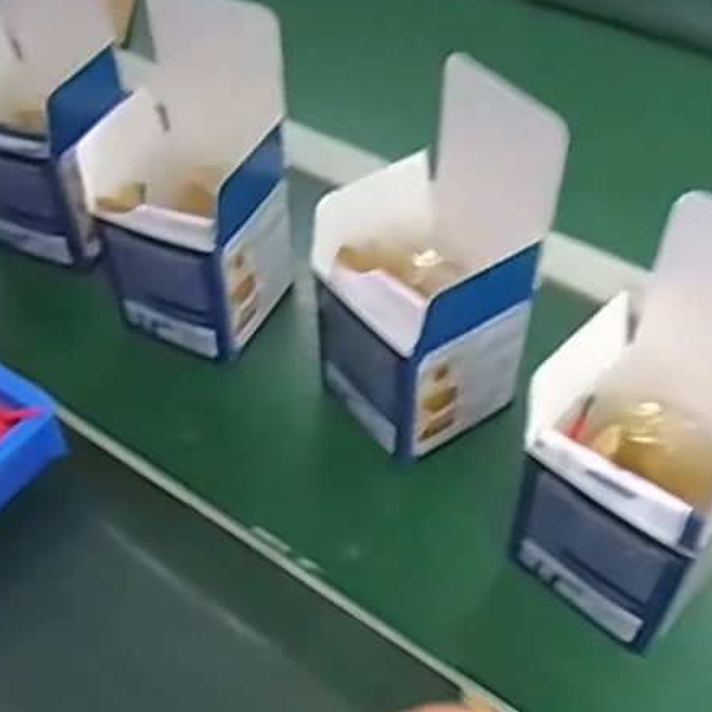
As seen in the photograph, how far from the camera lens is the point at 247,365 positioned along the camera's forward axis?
0.61m

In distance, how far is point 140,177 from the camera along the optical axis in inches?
22.00

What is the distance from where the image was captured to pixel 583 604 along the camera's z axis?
44.5 cm

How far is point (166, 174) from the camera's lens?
0.57 metres

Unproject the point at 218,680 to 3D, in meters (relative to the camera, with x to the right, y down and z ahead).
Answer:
(-0.072, 0.171, 0.493)

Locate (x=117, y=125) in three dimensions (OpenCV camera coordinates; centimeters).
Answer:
(-13.6, -13.1, 53.8)

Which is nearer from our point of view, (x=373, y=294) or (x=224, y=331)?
(x=373, y=294)

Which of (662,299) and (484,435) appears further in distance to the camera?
(484,435)

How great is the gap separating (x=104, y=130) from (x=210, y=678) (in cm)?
30.6

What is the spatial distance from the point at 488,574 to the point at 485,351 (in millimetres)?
155

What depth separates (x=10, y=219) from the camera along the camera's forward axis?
632 millimetres

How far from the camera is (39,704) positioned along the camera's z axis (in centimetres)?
46.3

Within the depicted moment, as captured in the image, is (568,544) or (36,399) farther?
(36,399)

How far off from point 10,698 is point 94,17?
1.509ft

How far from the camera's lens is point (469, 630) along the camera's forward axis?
56.7 cm

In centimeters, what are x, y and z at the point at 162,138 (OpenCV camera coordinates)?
(-11.5, -12.9, 56.3)

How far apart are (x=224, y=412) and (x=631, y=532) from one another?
0.31 metres

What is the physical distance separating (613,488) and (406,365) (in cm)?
11.4

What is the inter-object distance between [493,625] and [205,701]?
7.07 inches

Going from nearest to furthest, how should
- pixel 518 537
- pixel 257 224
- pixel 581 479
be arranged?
pixel 581 479 < pixel 518 537 < pixel 257 224

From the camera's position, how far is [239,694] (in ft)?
1.62

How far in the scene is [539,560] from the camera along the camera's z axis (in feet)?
1.50

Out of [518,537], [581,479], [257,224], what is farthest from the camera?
[257,224]
